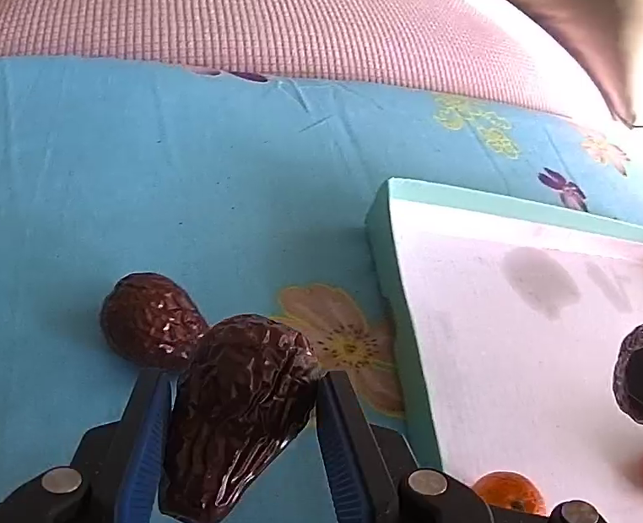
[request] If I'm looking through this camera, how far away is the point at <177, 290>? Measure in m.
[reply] 0.187 m.
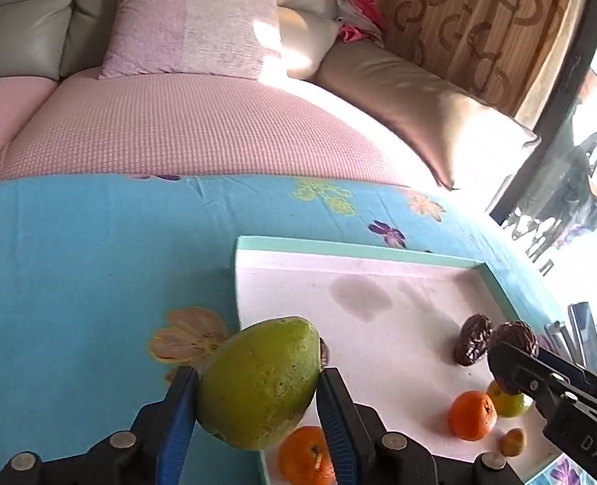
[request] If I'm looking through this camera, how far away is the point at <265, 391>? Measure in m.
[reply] 0.096 m.
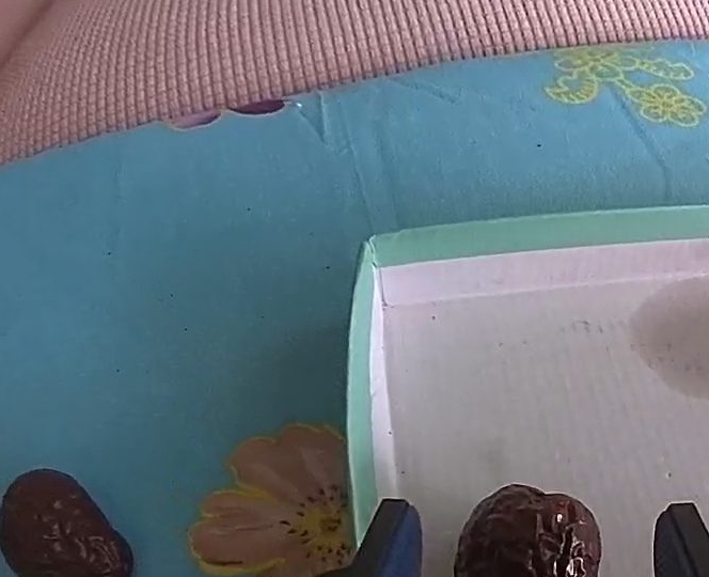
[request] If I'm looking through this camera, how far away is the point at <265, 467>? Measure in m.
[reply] 0.193 m.
